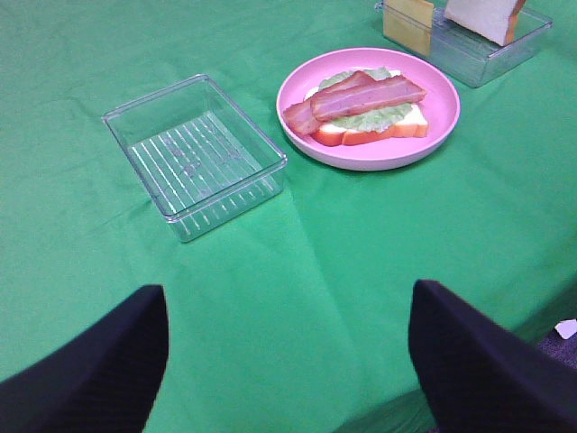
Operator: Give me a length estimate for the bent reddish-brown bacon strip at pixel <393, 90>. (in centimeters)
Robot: The real-world length of the bent reddish-brown bacon strip at pixel <393, 90> comes to approximately 13.2 centimetres.
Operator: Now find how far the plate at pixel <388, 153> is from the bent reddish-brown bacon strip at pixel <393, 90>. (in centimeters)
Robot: Going straight from the bent reddish-brown bacon strip at pixel <393, 90> to the plate at pixel <388, 153> covers 8.2 centimetres.
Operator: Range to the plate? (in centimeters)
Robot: In this image, the depth of the plate is roughly 50.0 centimetres.
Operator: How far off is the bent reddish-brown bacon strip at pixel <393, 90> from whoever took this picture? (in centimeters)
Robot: The photo places the bent reddish-brown bacon strip at pixel <393, 90> at a depth of 52.7 centimetres.
